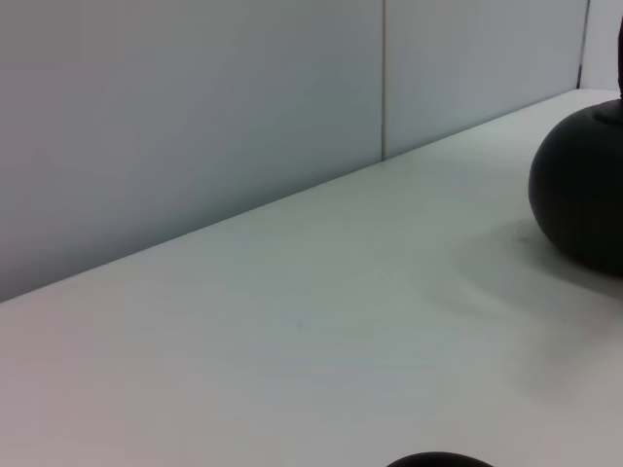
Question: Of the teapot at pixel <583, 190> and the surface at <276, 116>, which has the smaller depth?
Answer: The teapot at pixel <583, 190>

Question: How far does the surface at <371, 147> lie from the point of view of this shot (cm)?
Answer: 56.3 centimeters

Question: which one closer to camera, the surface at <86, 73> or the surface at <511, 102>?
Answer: The surface at <86, 73>

